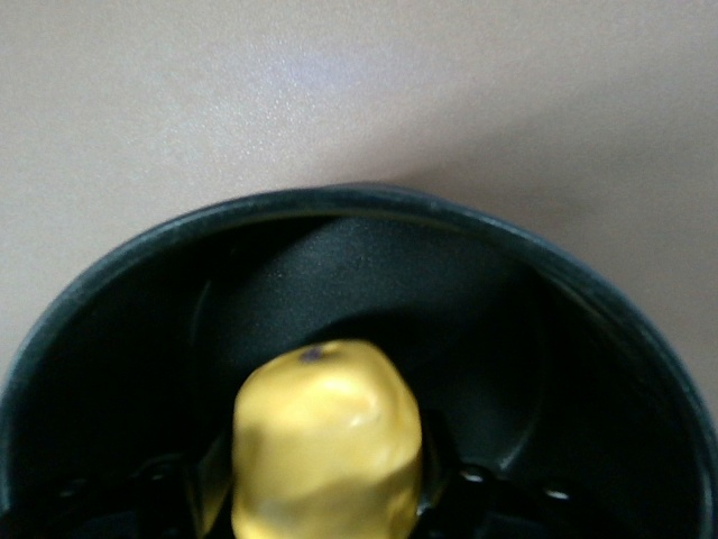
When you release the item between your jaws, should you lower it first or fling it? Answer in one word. Lower
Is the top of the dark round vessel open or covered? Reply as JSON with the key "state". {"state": "open"}
What depth would a depth sensor at the camera report for point 195,293? Tell me briefly. Point 195,293 sits about 0.167 m away.
Which is closest to the camera between point 346,21 and the potato near 325,444? Tell me briefly. The potato near 325,444.
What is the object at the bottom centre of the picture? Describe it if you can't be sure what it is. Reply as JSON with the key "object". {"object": "smooth, rounded yellow lump, possibly a toy potato"}
Measure how far the potato near 325,444 and point 346,21 are from each other. Tell me briefly. They're about 0.137 m apart.
